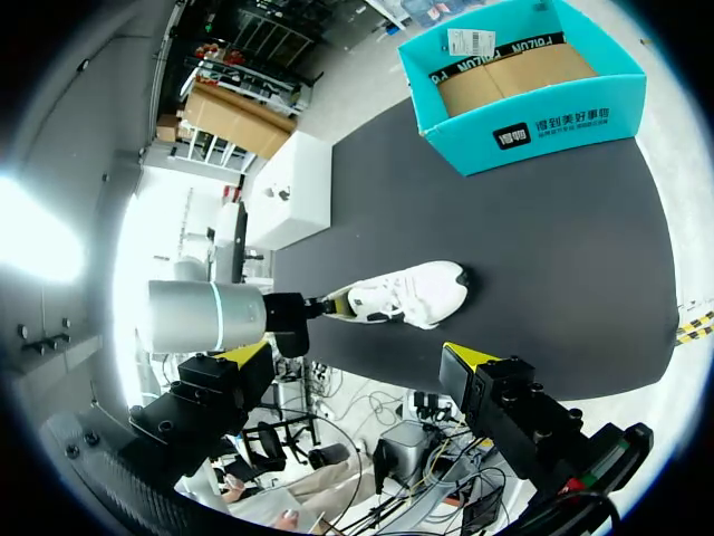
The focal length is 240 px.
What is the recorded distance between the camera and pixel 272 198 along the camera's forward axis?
0.855 meters

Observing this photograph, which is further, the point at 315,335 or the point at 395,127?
the point at 315,335

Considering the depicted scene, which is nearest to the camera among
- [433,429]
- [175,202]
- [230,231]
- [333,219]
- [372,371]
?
[372,371]

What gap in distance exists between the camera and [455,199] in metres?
0.411

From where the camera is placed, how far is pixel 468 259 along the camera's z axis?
38.4 centimetres

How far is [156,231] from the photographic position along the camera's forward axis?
3.253 m

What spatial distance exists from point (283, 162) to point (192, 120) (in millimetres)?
3317

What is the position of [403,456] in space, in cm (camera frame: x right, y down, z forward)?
(21.4, 92.6, 84.2)

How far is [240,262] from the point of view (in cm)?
161.5

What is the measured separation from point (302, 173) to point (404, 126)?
31.3cm

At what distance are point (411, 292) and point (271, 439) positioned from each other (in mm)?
2317

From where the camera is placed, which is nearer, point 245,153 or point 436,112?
point 436,112

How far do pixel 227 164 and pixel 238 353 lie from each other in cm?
551.8

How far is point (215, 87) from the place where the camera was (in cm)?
210.0

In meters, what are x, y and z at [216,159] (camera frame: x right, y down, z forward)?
(-3.071, -2.257, 4.094)

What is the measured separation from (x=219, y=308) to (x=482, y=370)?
0.297m

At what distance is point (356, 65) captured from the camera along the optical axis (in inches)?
84.14

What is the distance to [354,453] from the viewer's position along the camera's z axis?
1.460 metres

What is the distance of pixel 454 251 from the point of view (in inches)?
15.98

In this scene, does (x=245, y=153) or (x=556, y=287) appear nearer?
(x=556, y=287)

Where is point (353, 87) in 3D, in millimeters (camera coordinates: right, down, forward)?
(-64, -1954, 2104)

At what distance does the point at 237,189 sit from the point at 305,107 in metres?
2.625

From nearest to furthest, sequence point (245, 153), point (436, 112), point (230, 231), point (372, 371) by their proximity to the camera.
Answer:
1. point (436, 112)
2. point (372, 371)
3. point (230, 231)
4. point (245, 153)
